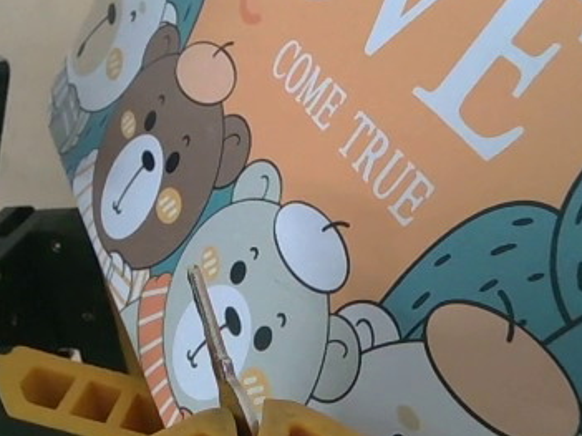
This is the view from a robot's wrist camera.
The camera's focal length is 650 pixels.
[request] Along the viewing direction, how far away is the surface at (493,319)?
[reply] 8.4 centimeters
[request] Taking depth into account, what's the distance between the surface at (368,322) and the surface at (541,110)?
[reply] 3.8 centimeters
[request] I'd like the distance from the camera to the surface at (541,110).
[reply] 8.3 centimeters
[request] Which of the two, the surface at (368,322) or the surface at (141,350), is further from the camera?
[reply] the surface at (141,350)
[request] How far away does the surface at (398,332) sit from the point where this was shot?
[reply] 9.3 centimeters
[request] Check whether the distance from the camera to the surface at (475,423) exceeds 20 centimeters. True or false?
[reply] false
[request] How far does the surface at (407,397) lie from the point of view of this shot?
[reply] 9.1 centimeters
[request] Taking depth into account, what's the distance between the surface at (398,332) and the surface at (493,319)?
[reply] 1.4 centimeters
